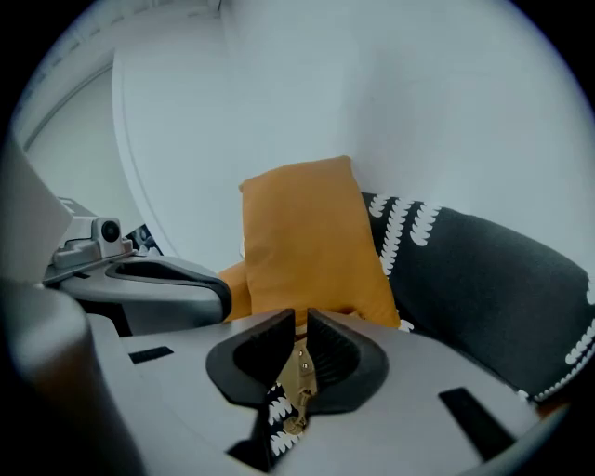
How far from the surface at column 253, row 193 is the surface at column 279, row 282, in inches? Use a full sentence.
From the surface at column 279, row 282 to the surface at column 253, row 193 it is 9.4 inches.

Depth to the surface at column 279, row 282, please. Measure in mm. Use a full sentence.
Seen from the camera, the surface at column 279, row 282 lies at a depth of 308 millimeters.

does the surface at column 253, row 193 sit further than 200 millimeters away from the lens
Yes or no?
Yes.

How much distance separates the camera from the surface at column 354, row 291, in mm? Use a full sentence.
In this image, the depth of the surface at column 354, row 291 is roughly 296 millimeters.

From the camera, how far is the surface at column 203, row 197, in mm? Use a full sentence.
The surface at column 203, row 197 lies at roughly 942 millimeters from the camera.

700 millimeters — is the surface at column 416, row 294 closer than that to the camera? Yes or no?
Yes.

